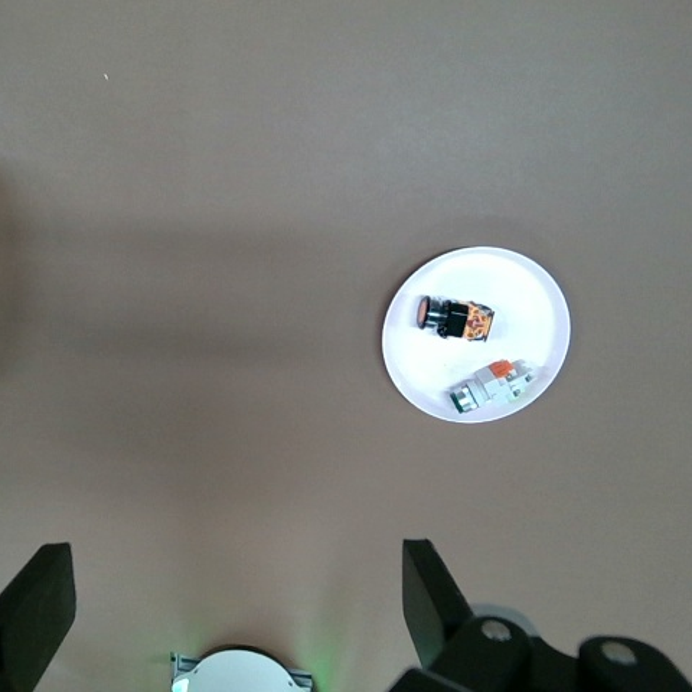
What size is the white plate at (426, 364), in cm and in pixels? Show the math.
True span ≈ 18.6 cm
Opposite edges: (382, 334), (570, 334)
Span in pixels = 570 − 382 = 188 px
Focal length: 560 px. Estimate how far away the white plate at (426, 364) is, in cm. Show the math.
Depth = focal length × true span ÷ span in pixels = 560 × 18.6 ÷ 188 = 55.4 cm
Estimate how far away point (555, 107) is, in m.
0.51
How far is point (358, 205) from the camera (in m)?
0.55
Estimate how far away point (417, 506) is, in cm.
63.9
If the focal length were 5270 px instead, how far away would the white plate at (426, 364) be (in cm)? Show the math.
Depth = focal length × true span ÷ span in pixels = 5270 × 18.6 ÷ 188 = 521.4 cm
